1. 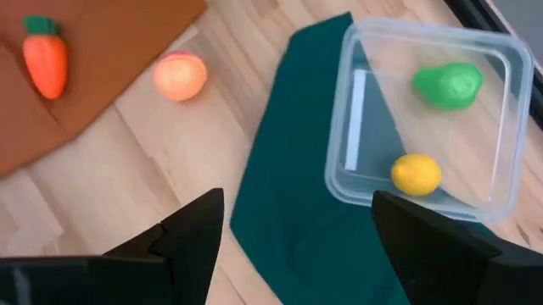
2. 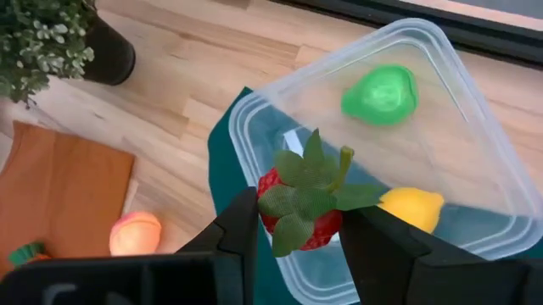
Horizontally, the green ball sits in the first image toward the right.
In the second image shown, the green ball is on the right.
